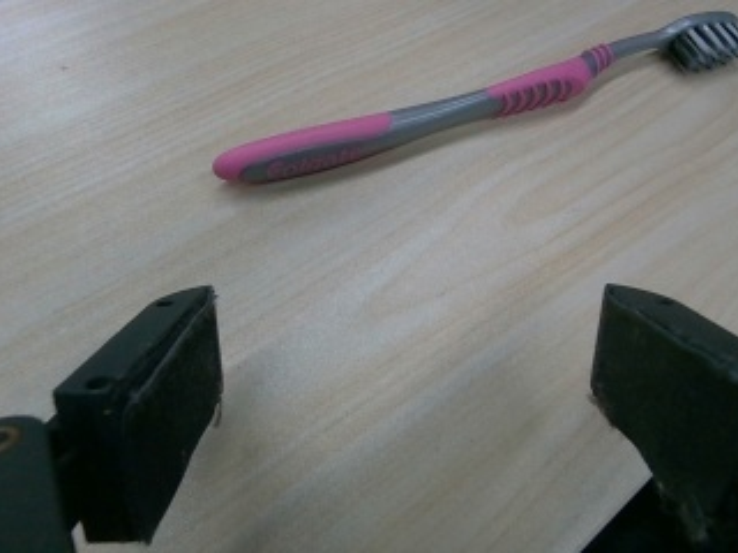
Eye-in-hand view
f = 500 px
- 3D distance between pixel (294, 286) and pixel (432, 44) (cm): 10
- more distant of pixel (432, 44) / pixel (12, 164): pixel (432, 44)
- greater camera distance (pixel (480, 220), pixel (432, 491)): pixel (480, 220)
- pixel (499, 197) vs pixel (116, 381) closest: pixel (116, 381)
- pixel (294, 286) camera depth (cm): 12
